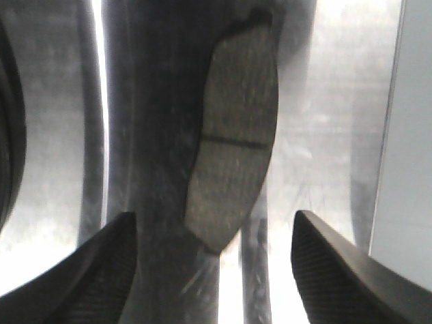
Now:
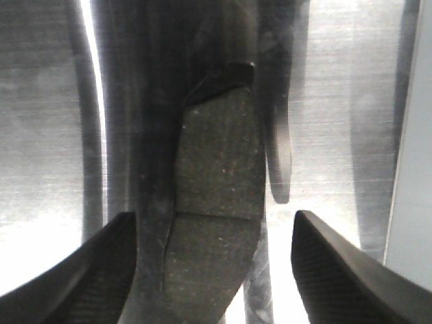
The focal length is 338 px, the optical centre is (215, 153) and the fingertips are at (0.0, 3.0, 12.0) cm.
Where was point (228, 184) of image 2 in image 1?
[247, 112]
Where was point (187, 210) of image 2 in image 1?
[211, 134]
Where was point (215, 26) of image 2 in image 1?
out of view
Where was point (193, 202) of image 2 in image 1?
[217, 128]
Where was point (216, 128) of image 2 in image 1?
[240, 60]
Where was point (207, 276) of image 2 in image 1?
[224, 197]
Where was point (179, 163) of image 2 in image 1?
[208, 91]
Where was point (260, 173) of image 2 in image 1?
[274, 103]
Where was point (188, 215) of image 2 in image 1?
[211, 139]
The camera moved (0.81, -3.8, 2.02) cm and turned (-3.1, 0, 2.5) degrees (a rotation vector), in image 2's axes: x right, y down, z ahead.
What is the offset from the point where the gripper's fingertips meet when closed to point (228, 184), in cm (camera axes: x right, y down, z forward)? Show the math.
In image 1: (247, 112)
Lens distortion: small
Without the rotation = (247, 112) rotated by (3.1, 0, -2.5) degrees = (245, 92)
Shift in y = 92 - 184 = -92 px
Pixels from centre = 92 - 153 = -61 px
Depth = (focal length · move down - pixels from centre · move ahead) / shift = (338 · (-3.8) - (-61) · 2.02) / (-92) = (-1284.4 - (-123.22)) / (-92) = -1161.18 / (-92) = 12.6 cm
Right of the camera = (x - centre x) · depth / focal length = (228 - 215) · 12.6 / 338 = 0.5 cm
Down from the camera = (y - centre y) · depth / focal length = (184 - 153) · 12.6 / 338 = 1.2 cm
From the fingertips = (right, down, depth) - fingertips = (0.5, 1.2, 12.6) - (0.0, 3.0, 12.0) = (0.5, -1.8, 0.6) cm
Would closing now pinch that exact spot? maybe
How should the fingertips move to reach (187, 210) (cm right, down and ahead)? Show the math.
In image 1: (211, 134)
Lens distortion: small
Without the rotation = (211, 134) rotated by (3.1, 0, -2.5) degrees = (210, 116)
Shift in y = 116 - 210 = -94 px
Pixels from centre = 116 - 153 = -37 px
Depth = (focal length · move down - pixels from centre · move ahead) / shift = (338 · (-3.8) - (-37) · 2.02) / (-94) = (-1284.4 - (-74.74)) / (-94) = -1209.66 / (-94) = 12.9 cm
Right of the camera = (x - centre x) · depth / focal length = (187 - 215) · 12.9 / 338 = -1.1 cm
Down from the camera = (y - centre y) · depth / focal length = (210 - 153) · 12.9 / 338 = 2.2 cm
From the fingertips = (right, down, depth) - fingertips = (-1.1, 2.2, 12.9) - (0.0, 3.0, 12.0) = (-1.1, -0.8, 0.9) cm
Would closing now pinch that exact spot? maybe
